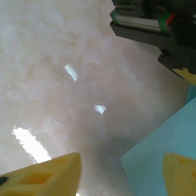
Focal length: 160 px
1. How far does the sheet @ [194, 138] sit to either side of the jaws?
Around 6.1 centimeters to the right.
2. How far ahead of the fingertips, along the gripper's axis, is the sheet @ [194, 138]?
About 3.7 centimeters along the axis.
